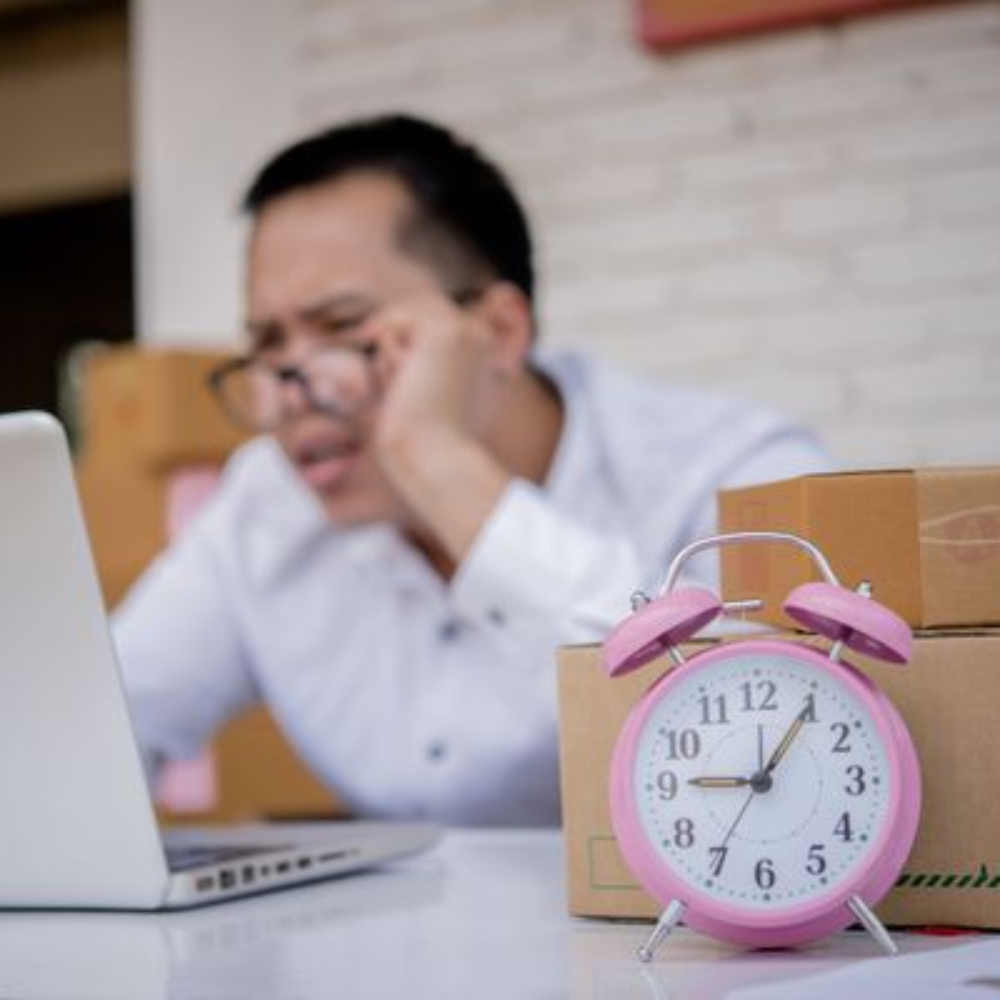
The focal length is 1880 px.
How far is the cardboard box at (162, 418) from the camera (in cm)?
331.8
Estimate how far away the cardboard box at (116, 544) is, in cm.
334.4
